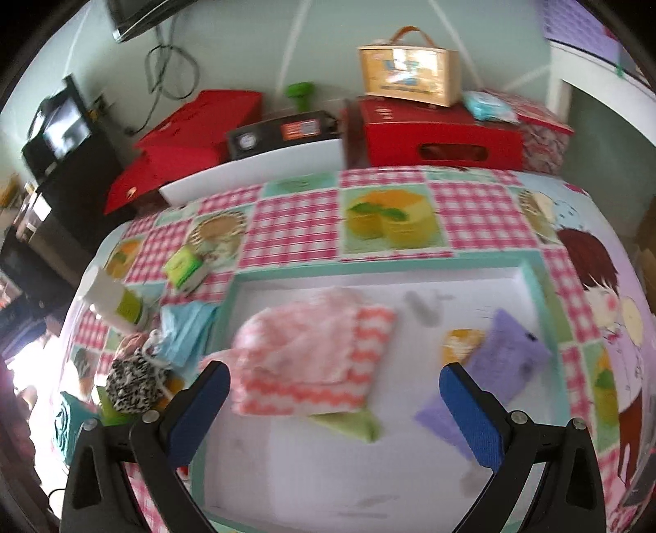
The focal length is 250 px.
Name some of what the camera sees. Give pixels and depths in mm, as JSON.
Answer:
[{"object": "white tray", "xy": [537, 283], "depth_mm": 167}, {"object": "white board", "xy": [254, 172], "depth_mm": 399}, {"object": "small orange packet", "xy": [461, 342], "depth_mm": 168}, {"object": "green cloth", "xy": [353, 424], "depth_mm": 162}, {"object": "purple packet", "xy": [496, 369], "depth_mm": 142}, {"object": "mask", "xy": [185, 330], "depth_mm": 219}]

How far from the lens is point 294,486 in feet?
0.479

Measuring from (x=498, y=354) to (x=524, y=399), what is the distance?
5.7 centimetres

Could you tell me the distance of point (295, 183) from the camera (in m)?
0.347

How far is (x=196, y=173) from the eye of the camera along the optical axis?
40.8cm

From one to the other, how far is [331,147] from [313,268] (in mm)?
254

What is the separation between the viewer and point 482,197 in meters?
0.273

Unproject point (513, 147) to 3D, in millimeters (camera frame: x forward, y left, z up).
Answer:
(336, -350, 274)

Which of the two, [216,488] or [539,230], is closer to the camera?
[216,488]

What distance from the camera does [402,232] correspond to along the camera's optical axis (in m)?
0.263

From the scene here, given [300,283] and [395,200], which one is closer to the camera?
[300,283]

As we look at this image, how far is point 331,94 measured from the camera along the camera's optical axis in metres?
0.508

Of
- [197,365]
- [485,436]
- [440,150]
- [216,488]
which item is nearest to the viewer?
[485,436]

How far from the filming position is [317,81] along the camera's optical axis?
18.81 inches

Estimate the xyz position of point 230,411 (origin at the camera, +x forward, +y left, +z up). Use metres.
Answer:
(0.187, 0.088, -0.105)

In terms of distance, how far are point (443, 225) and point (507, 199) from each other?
12.4 centimetres

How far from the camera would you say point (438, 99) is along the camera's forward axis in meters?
0.357

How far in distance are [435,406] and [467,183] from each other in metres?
0.291
